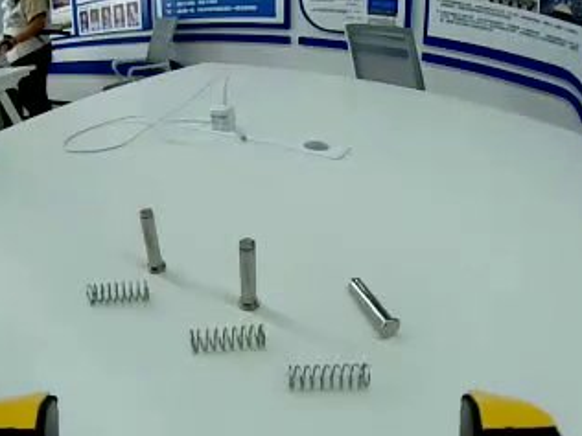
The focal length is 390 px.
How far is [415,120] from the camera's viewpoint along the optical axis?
76.0 centimetres

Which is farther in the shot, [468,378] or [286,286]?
[286,286]

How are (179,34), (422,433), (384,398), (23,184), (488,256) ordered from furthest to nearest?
(179,34) > (23,184) > (488,256) > (384,398) > (422,433)

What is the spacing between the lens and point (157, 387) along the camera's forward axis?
22.0 centimetres

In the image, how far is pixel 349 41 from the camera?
1371 mm

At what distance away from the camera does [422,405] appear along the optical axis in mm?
216

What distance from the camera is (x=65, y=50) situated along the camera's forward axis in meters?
3.381

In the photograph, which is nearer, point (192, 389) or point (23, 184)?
point (192, 389)

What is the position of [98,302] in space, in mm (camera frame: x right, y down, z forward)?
(-155, 69, 282)

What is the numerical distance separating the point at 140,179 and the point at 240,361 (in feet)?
1.049

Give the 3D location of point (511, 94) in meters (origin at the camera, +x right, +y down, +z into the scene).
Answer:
(1.243, -0.683, 1.842)

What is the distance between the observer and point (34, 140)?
626mm

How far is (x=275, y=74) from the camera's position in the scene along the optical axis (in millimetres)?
1121

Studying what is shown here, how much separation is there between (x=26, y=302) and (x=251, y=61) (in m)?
2.543

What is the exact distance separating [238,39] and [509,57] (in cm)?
176.1

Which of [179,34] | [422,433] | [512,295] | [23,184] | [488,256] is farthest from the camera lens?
[179,34]

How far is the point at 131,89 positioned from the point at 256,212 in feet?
2.466

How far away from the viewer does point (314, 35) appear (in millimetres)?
2237

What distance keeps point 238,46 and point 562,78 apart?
209.9cm

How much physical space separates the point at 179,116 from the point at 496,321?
646 mm

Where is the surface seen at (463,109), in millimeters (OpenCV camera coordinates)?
(444, -275, 895)

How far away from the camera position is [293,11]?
220.7 centimetres

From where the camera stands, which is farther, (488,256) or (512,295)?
(488,256)
